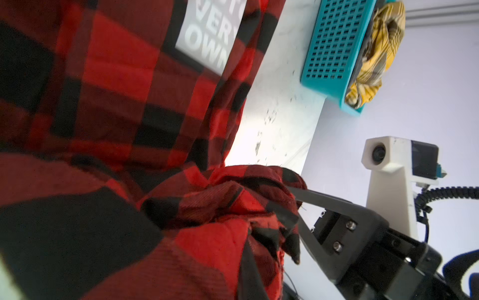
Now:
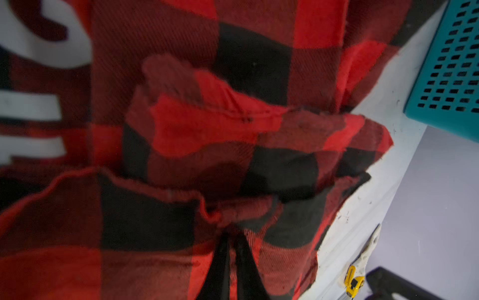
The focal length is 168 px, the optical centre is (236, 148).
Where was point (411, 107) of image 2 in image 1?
[303, 77]
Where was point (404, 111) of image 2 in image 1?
[300, 81]
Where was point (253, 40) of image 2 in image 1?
out of view
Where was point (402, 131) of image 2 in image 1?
[303, 99]
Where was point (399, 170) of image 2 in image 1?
[306, 133]
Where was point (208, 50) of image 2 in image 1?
out of view
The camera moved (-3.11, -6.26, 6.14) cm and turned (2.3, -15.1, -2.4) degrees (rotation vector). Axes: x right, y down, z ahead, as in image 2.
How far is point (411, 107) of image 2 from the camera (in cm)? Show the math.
Same point in image 1: (303, 77)
Lens distortion: small, but non-square pixels can throw off triangulation
Estimated depth ≈ 27.0 cm
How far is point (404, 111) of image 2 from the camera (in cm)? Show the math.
Same point in image 1: (300, 81)
Lens distortion: small
Without the rotation = (300, 81) rotated by (-2.3, 15.1, 2.4) degrees = (359, 83)
Shift in x = 359 − 404 = -45 px
Pixels from centre = 359 − 236 = 123 px
Depth = (focal length × move right − pixels from centre × move ahead) / shift = (168 × (-3.11) − 123 × 6.14) / (-45) = (-522.48 − 755.22) / (-45) = -1277.7 / (-45) = 28.4 cm
